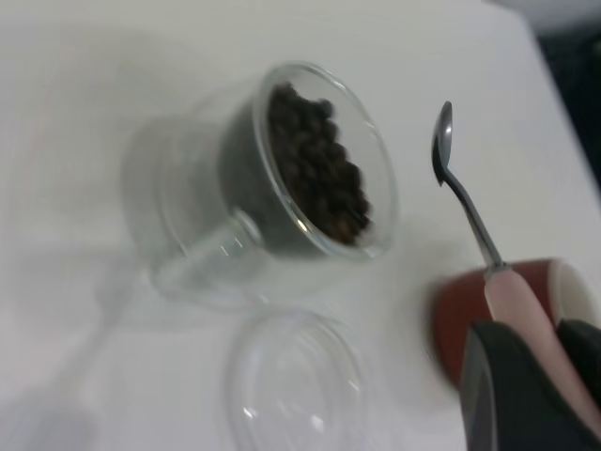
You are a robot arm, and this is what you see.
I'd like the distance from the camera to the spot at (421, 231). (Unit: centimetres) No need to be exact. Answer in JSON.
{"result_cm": 43}

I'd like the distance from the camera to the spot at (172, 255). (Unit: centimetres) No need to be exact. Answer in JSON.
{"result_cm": 26}

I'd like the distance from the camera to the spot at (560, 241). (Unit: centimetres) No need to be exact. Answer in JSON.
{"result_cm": 65}

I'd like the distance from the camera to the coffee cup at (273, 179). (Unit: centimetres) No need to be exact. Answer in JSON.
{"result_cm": 21}

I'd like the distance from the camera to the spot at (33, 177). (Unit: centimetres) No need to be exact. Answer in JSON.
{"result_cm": 23}

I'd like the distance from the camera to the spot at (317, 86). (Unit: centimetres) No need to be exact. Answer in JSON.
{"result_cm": 26}

